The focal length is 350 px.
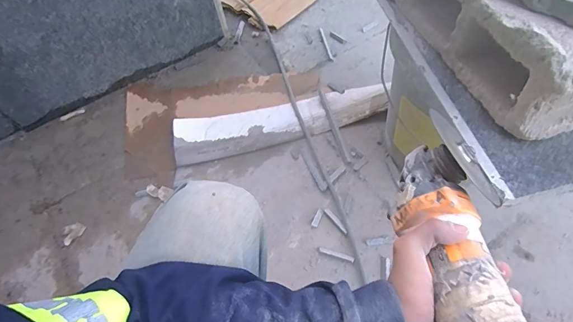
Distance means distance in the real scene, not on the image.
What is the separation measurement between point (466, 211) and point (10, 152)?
3.308 ft

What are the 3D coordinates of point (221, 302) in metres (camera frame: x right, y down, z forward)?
(-0.048, 0.105, 0.259)

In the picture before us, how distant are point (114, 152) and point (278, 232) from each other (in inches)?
17.80

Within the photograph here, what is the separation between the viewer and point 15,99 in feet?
2.763

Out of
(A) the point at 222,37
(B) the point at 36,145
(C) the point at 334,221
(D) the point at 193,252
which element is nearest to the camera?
(D) the point at 193,252

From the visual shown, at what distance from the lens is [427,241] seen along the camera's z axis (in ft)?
0.886

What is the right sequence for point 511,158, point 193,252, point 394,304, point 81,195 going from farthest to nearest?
point 81,195
point 511,158
point 193,252
point 394,304

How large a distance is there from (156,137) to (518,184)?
2.439 feet

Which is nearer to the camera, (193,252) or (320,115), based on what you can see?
(193,252)

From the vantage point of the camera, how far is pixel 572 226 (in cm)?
64.1

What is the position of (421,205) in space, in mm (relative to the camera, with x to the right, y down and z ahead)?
(119, 39, 299)

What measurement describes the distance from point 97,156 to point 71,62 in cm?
22.8

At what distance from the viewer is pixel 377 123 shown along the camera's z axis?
2.661ft

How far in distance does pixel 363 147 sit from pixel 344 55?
1.044 feet

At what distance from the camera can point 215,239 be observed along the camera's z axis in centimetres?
31.2

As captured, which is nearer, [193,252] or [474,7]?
[193,252]

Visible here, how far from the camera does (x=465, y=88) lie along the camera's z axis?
40.8cm

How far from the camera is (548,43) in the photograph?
29.3cm

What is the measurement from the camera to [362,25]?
3.379 feet

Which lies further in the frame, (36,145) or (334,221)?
(36,145)

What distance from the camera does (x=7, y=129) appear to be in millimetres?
878

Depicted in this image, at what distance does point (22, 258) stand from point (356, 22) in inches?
39.54

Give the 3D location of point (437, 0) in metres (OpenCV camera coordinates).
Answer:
(0.184, -0.195, 0.420)
